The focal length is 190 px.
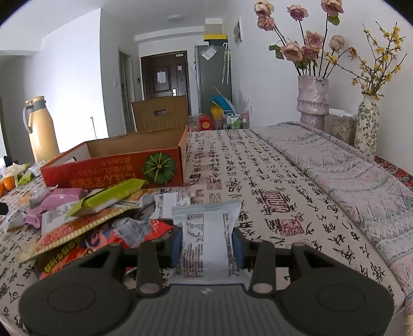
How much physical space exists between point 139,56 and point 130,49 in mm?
587

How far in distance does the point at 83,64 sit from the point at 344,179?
3.35 metres

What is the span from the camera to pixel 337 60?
12.89 inches

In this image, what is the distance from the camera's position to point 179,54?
3929 mm

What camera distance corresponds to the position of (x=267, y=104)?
4.577 ft

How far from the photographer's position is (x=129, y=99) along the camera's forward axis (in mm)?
3606

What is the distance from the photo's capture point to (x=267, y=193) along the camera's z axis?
0.962ft

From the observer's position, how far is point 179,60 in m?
4.01

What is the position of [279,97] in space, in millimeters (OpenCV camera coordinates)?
(497, -609, 1150)

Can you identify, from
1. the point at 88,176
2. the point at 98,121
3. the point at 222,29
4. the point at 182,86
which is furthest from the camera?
the point at 182,86

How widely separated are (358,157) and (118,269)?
0.51m

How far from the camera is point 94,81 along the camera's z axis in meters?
2.21

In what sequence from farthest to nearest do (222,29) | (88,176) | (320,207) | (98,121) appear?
(222,29)
(98,121)
(88,176)
(320,207)

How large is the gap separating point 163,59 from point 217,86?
2.27 meters

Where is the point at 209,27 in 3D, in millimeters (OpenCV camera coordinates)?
(49, -3149, 2828)

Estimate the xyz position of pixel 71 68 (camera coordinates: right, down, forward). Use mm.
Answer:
(-2135, -1861, 2029)

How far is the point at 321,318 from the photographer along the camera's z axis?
37 mm

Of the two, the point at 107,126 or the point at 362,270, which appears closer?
the point at 362,270

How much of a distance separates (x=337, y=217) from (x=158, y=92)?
498.6cm

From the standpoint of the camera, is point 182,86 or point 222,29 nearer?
point 222,29

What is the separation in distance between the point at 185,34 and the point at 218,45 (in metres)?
1.81

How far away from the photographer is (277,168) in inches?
14.78
